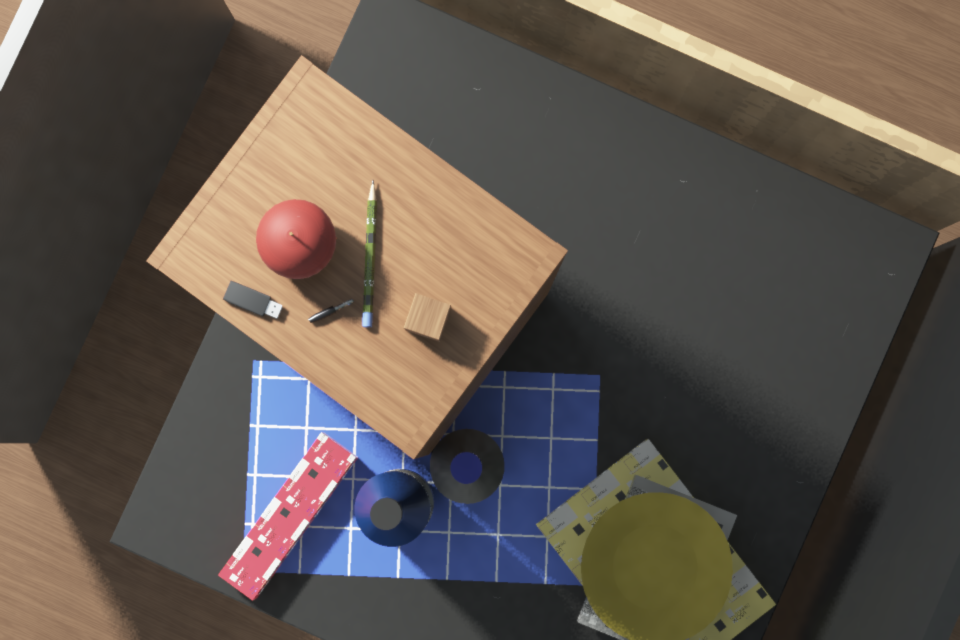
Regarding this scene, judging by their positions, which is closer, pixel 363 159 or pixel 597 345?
pixel 363 159

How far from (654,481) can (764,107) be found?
0.425 m

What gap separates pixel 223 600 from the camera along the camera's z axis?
8.821 ft

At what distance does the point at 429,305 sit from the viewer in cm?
149.7

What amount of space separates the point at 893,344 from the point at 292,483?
739 millimetres

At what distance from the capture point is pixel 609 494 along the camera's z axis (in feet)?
6.395

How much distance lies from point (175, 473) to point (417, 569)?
0.955 feet

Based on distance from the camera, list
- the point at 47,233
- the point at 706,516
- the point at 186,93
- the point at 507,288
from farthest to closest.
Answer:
the point at 186,93 > the point at 47,233 > the point at 706,516 > the point at 507,288

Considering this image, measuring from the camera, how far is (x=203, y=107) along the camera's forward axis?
2.740 m

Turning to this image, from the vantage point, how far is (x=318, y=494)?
193.7 cm

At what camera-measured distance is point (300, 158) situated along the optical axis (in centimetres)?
153.8

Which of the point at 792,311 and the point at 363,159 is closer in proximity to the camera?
the point at 363,159

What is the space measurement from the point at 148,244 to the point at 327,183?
124.8 cm

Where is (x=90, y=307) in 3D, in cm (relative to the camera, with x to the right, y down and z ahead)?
(-58.6, -1.9, 265.7)

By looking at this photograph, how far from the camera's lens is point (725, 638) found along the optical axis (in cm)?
193.8

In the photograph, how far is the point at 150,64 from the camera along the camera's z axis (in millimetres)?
2393

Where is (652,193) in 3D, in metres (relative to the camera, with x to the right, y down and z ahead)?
(0.195, -0.143, 1.997)

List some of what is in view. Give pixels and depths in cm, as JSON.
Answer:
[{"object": "bottle", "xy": [394, 507], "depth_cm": 167.3}, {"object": "plug", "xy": [329, 311], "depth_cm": 152.2}]
